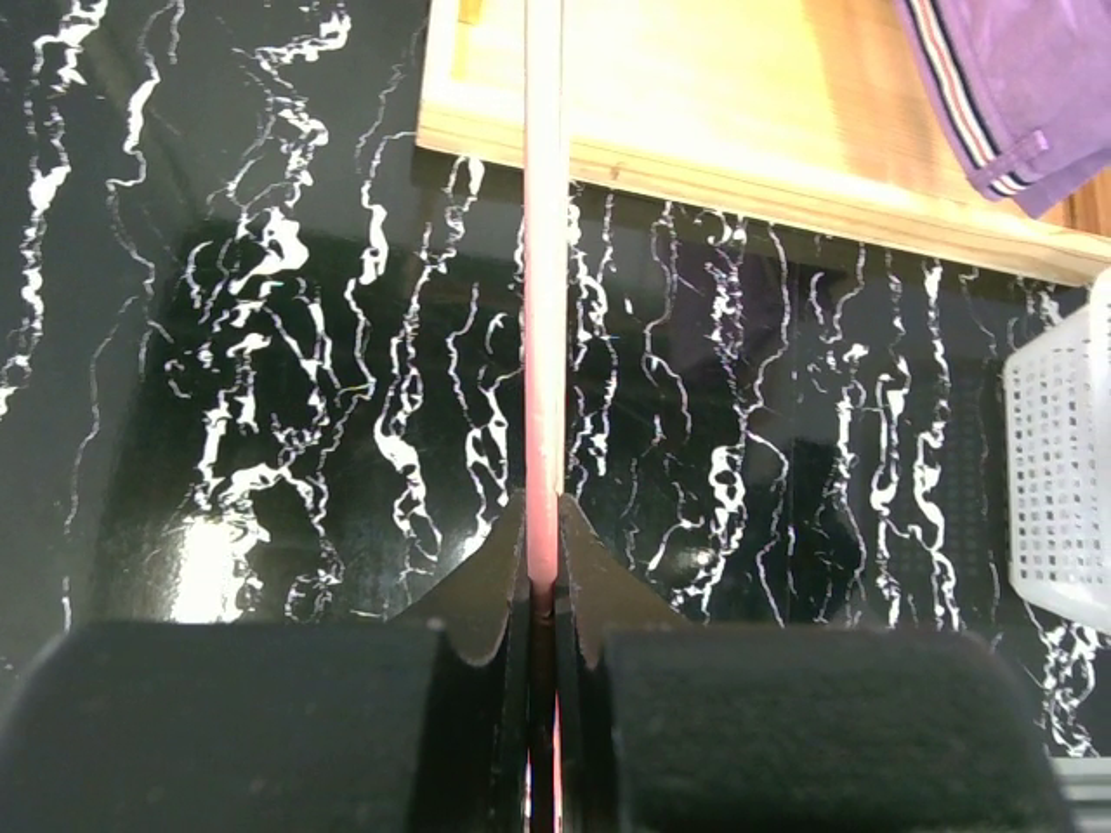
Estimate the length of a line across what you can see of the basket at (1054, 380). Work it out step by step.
Real span ~ 20.4 cm
Edge pixels: (1057, 327), (1057, 613)
Apparent span = 613 - 327 = 286 px
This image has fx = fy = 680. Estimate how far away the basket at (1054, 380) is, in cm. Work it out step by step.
Depth = focal length * real span / apparent span = 680 * 20.4 / 286 = 48.5 cm
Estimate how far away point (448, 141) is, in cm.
42.7
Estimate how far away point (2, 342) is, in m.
0.352
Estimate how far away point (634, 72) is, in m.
0.483
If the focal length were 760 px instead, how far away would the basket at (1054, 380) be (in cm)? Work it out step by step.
Depth = focal length * real span / apparent span = 760 * 20.4 / 286 = 54.2 cm
